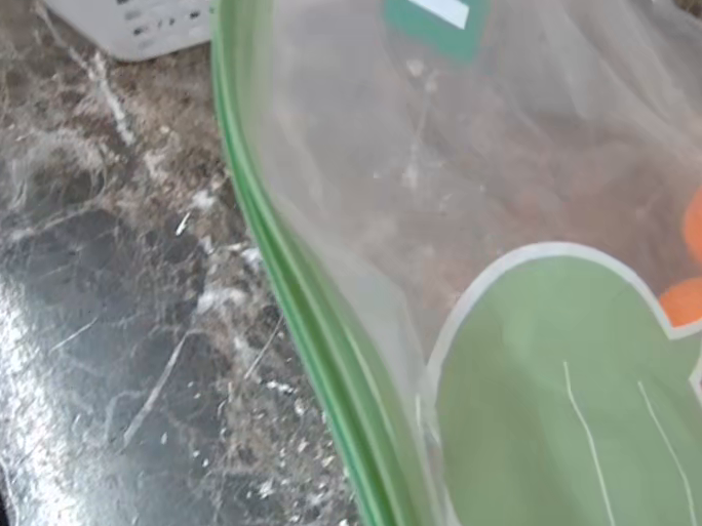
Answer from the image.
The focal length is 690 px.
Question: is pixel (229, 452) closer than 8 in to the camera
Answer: nope

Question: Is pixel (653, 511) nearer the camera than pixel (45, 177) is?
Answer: yep

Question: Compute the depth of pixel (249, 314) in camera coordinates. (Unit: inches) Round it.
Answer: 12 in from the camera.

